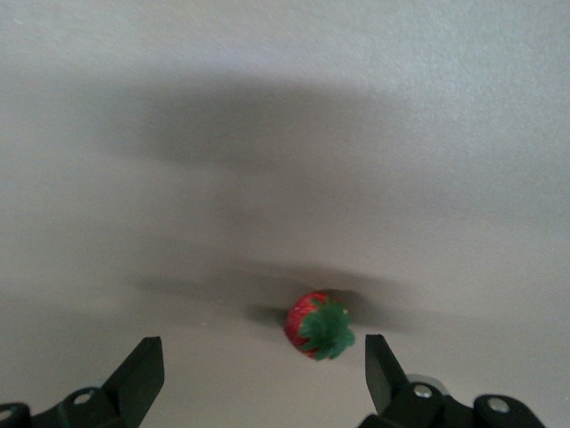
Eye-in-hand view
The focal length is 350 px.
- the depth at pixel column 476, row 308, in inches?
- 6.4 inches from the camera.
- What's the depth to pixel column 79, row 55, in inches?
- Looks like 5.6 inches.
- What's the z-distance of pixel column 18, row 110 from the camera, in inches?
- It's about 6.1 inches away.
